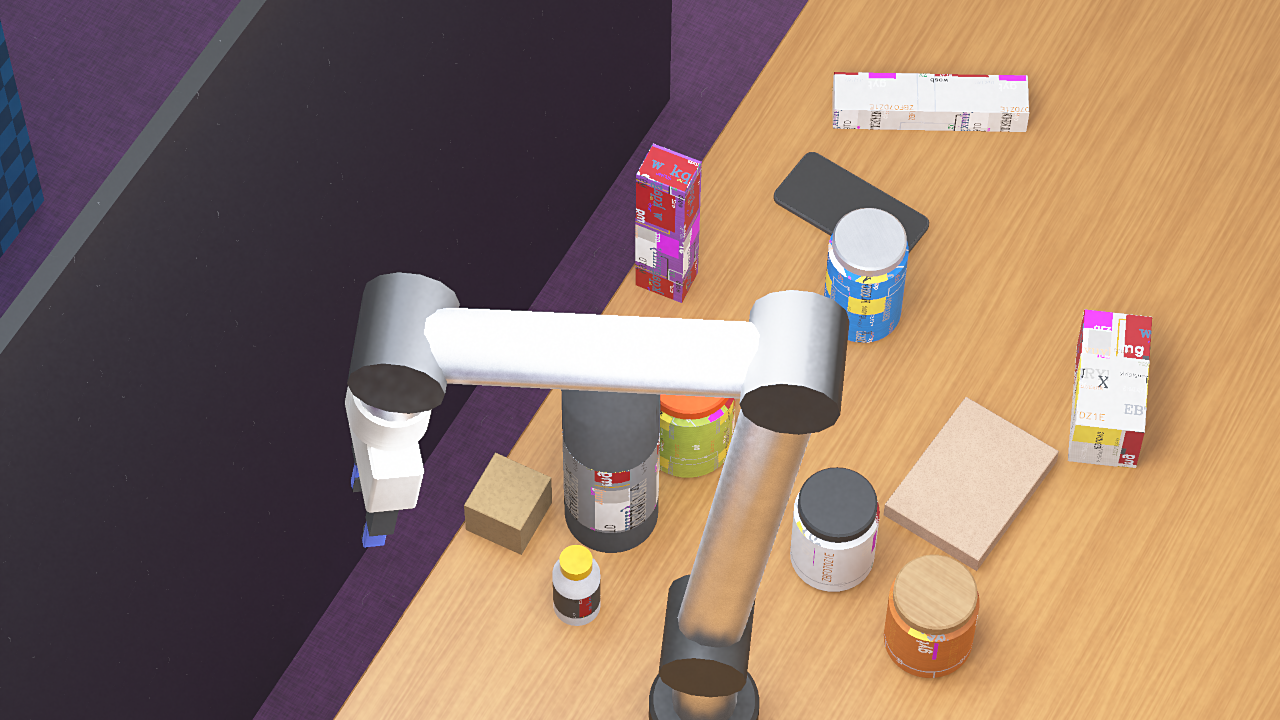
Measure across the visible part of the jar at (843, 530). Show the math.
Actual size: about 7.6 cm
Endpoints: (793, 524), (876, 534)
Apparent size = sqrt((876 - 793)^2 + (534 - 524)^2) = 84 px
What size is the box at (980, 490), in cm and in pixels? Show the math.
Actual size: about 10.6 cm
Endpoints: (926, 450), (1016, 516)
Apparent size = sqrt((1016 - 926)^2 + (516 - 450)^2) = 112 px
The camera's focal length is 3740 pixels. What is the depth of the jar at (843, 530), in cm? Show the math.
Distance = focal length * actual size / apparent size = 3740 * 7.6 / 84 = 338.4 cm
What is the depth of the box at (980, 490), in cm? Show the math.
Distance = focal length * actual size / apparent size = 3740 * 10.6 / 112 = 354.0 cm
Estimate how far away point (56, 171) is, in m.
4.69
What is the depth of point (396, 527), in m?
4.43
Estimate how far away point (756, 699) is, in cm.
336.9
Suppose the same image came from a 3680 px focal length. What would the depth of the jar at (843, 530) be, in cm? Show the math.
Distance = focal length * actual size / apparent size = 3680 * 7.6 / 84 = 333.0 cm
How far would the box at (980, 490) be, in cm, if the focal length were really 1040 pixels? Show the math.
Distance = focal length * actual size / apparent size = 1040 * 10.6 / 112 = 98.4 cm
